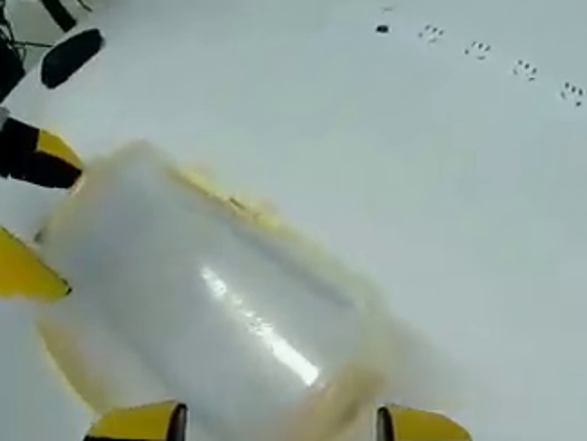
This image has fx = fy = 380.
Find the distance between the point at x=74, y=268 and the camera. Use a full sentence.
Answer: The range from the camera to the point at x=74, y=268 is 263 mm.
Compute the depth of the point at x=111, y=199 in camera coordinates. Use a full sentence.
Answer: In camera coordinates, the point at x=111, y=199 has a depth of 283 mm.
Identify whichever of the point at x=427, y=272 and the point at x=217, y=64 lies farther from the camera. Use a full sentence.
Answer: Of the point at x=427, y=272 and the point at x=217, y=64, the more distant from the viewpoint is the point at x=217, y=64.
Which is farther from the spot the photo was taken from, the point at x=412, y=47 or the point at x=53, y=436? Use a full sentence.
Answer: Depth comparison of the point at x=412, y=47 and the point at x=53, y=436: the farther is the point at x=412, y=47.
